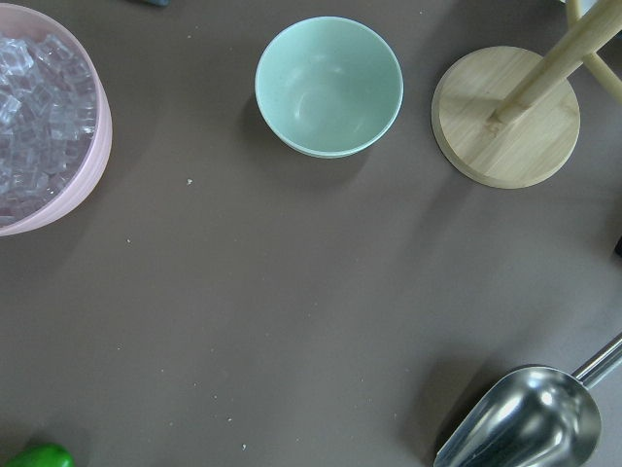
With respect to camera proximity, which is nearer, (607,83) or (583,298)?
(607,83)

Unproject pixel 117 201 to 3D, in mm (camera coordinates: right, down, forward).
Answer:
(-192, -30, 442)

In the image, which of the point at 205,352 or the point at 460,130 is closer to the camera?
the point at 205,352

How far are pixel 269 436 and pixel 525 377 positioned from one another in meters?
0.233

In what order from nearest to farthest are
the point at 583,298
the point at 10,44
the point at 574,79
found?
the point at 10,44
the point at 583,298
the point at 574,79

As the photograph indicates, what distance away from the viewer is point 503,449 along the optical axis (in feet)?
1.294

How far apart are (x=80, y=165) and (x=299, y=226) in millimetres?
197

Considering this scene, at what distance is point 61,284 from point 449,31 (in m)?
0.469

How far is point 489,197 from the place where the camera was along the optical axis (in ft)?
1.477

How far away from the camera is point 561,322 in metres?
0.432

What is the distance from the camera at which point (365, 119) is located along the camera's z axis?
0.439 metres

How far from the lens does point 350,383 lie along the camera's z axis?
1.374 ft

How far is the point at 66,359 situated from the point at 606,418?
0.507 m

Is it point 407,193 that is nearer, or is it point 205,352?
point 205,352

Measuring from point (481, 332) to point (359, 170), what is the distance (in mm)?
196

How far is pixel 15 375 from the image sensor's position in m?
0.414

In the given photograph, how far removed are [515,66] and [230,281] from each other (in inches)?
14.23

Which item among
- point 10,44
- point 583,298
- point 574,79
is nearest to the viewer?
point 10,44

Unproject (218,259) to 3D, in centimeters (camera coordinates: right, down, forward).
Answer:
(-9.1, 2.6, 43.5)

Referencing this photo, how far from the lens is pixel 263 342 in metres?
0.423

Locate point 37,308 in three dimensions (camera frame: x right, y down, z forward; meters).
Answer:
(-0.260, 0.073, 0.424)

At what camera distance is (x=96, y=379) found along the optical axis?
0.415 meters

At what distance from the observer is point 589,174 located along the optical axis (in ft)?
1.495
